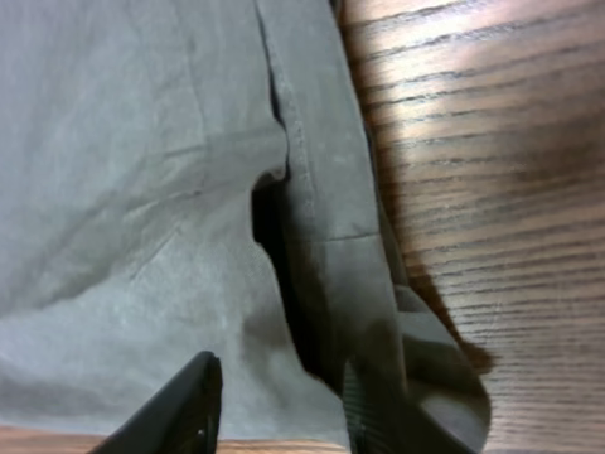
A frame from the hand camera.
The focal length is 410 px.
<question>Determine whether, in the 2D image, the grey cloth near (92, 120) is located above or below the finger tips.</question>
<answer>In the 2D image, the grey cloth near (92, 120) is above the finger tips.</answer>
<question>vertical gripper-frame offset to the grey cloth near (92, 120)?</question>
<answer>Move 4.1 centimeters up.</answer>
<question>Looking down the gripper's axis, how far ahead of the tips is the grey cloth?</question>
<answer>9.8 centimeters in the pointing direction.</answer>
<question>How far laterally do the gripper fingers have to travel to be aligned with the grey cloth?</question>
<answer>From here, 7.8 centimeters to the left.</answer>
